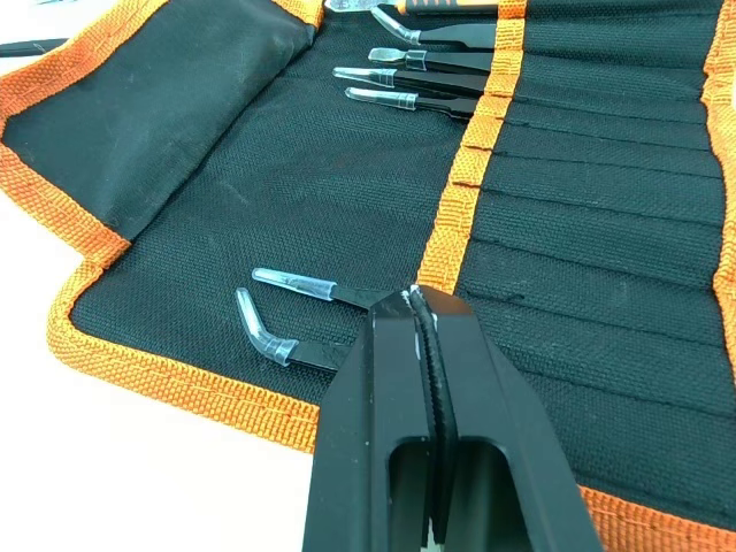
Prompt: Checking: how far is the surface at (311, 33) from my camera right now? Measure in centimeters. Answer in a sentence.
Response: The surface at (311, 33) lies at roughly 18.5 cm from the camera.

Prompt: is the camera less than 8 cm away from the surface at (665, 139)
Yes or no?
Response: no

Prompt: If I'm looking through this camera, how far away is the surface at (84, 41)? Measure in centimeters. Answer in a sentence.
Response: The depth of the surface at (84, 41) is 14.1 cm.

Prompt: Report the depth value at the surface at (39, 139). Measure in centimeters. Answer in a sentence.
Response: The camera sees the surface at (39, 139) at a depth of 12.8 cm.

